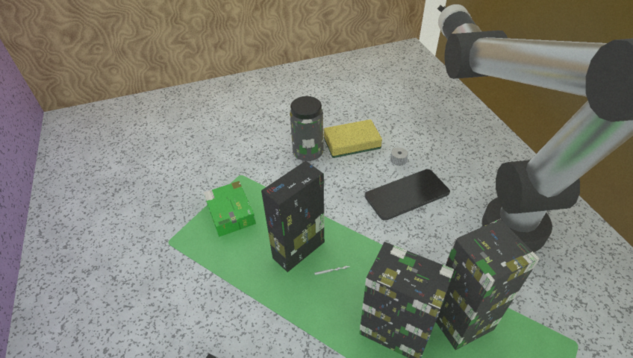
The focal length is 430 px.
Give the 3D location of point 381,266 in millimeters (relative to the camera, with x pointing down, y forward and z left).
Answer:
(111, 543, -82)

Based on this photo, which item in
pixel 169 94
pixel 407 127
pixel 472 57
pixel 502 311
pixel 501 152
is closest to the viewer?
pixel 502 311

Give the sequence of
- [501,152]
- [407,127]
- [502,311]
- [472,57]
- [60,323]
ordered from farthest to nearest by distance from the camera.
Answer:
[407,127] → [501,152] → [472,57] → [60,323] → [502,311]

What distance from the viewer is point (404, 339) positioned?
59.4cm

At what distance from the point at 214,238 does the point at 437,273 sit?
1.369 ft

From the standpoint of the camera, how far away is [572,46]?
55.4 cm

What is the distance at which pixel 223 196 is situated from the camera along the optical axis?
0.81 m

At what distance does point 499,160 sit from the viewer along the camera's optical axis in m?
0.91

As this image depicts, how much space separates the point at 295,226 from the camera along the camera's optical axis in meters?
0.67

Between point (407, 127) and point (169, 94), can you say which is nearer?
point (407, 127)

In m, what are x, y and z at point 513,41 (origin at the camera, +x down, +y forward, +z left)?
(-0.220, 0.686, -0.315)

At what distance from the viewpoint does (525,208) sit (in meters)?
0.67

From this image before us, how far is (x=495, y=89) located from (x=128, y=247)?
0.96 m

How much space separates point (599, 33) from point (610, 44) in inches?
17.48

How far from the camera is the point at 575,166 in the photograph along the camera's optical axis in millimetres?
576

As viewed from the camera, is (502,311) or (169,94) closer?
(502,311)

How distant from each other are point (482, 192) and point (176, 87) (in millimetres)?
788

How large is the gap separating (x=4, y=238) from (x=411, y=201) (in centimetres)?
71.8

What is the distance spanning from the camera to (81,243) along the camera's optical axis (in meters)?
0.78

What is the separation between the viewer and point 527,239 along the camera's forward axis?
72.6cm

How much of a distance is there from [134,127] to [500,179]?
2.623 ft

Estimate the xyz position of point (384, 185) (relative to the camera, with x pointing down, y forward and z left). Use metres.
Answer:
(0.013, 0.855, -0.136)

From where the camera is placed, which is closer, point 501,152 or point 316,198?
point 316,198
